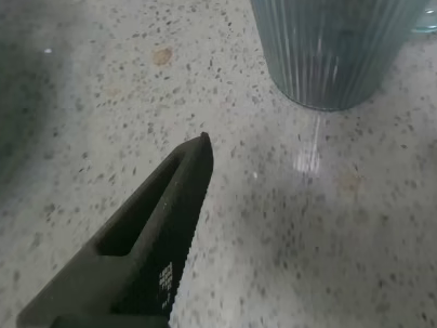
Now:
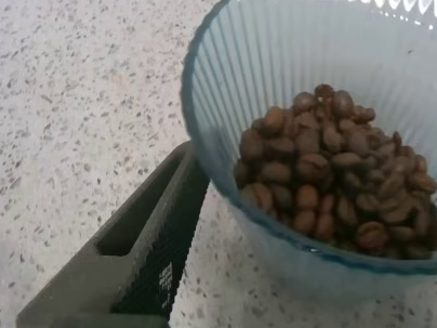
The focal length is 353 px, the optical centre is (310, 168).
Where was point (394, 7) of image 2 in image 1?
out of view
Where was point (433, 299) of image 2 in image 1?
[390, 128]
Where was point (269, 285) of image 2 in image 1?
[269, 86]
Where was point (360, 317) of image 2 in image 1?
[330, 124]
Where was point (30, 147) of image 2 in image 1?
out of view
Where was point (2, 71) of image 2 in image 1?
out of view
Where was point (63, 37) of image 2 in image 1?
out of view
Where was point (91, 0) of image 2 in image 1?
out of view
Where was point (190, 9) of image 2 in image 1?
out of view
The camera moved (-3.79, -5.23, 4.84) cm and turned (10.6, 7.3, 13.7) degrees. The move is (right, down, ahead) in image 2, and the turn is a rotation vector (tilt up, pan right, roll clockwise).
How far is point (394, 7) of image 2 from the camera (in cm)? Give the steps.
Same point in image 1: out of view, so can't triangulate
Estimated depth ~ 12.2 cm
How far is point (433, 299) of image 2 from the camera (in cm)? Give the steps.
Same point in image 1: (390, 128)
Lens distortion: small
Corrected for the turn = (390, 128) rotated by (-10.6, -7.3, -13.7) degrees = (340, 181)
Shift in y = 181 - 299 = -118 px
Pixels from centre = 181 - 168 = 13 px
Depth = (focal length * move down - pixels from centre * move ahead) / shift = (353 * (-5.23) - 13 * 4.84) / (-118) = (-1846.19 - 62.92) / (-118) = -1909.11 / (-118) = 16.2 cm
